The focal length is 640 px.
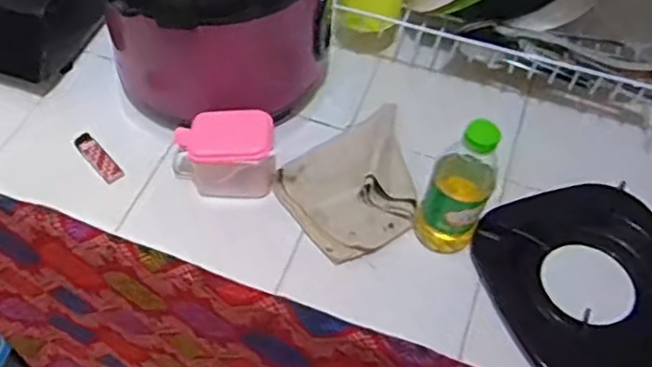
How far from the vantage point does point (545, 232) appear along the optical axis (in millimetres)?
701

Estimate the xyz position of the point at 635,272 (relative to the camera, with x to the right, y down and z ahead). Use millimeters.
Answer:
(311, 90, 683)

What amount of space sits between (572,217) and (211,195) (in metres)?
0.395

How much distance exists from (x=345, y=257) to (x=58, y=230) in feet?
1.101

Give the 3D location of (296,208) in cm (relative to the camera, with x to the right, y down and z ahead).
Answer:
(-3.5, 2.9, 72.7)

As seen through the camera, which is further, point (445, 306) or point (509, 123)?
point (509, 123)

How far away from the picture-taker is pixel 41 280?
89.2 cm

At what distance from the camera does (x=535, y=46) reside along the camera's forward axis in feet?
2.548

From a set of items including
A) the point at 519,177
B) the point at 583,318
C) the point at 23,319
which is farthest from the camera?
the point at 23,319

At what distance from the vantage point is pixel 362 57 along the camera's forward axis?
862mm

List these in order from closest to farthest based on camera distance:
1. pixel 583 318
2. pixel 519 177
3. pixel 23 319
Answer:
pixel 583 318 → pixel 519 177 → pixel 23 319

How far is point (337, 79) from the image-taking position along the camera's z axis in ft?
2.833

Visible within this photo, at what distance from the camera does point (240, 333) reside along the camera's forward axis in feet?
2.519

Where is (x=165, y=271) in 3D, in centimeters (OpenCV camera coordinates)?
(-18.0, 9.8, 69.7)

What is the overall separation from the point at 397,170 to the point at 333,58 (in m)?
0.198

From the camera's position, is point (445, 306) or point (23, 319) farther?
point (23, 319)

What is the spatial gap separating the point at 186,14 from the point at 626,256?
0.516 m

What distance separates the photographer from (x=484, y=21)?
2.637 ft

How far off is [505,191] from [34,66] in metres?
0.600

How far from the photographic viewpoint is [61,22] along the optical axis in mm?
832

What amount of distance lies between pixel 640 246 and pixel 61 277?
0.700 m

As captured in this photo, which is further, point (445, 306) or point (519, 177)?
point (519, 177)

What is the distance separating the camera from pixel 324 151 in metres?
0.753
